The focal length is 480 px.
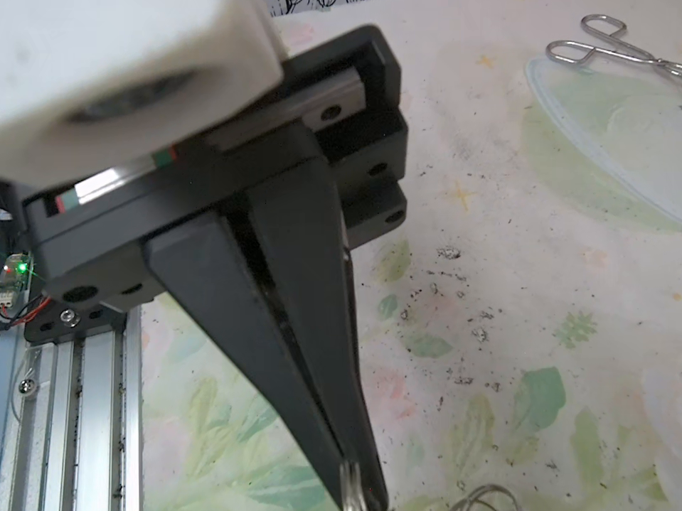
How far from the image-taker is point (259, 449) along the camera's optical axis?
306mm

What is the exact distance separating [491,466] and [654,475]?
0.10 m

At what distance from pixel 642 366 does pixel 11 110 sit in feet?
1.22

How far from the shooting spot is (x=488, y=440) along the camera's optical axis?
29.9 centimetres

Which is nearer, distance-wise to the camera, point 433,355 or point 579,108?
point 433,355

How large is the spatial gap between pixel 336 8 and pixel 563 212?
36.5cm

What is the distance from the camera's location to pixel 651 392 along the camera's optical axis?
309 millimetres

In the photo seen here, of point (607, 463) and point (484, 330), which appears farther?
point (484, 330)

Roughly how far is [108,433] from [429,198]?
0.970 feet

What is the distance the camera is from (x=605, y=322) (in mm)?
340

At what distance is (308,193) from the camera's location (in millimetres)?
115

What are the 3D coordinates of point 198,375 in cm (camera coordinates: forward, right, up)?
(33.8, -10.1, -8.0)

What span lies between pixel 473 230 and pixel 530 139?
4.76 inches

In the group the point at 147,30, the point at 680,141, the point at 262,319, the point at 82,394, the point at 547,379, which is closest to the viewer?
the point at 147,30

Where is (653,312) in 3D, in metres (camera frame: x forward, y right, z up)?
(0.342, 0.230, -0.040)

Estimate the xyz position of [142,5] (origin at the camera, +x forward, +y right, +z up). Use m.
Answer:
(0.047, -0.019, 0.022)

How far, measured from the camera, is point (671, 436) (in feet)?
0.96

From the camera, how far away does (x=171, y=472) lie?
303 millimetres

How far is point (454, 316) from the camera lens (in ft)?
1.15

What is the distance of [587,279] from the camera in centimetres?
36.0

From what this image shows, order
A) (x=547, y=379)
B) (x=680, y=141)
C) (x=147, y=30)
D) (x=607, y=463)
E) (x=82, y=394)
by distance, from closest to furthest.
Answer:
(x=147, y=30), (x=607, y=463), (x=547, y=379), (x=82, y=394), (x=680, y=141)

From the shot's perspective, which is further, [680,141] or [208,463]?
[680,141]

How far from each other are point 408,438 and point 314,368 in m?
0.21
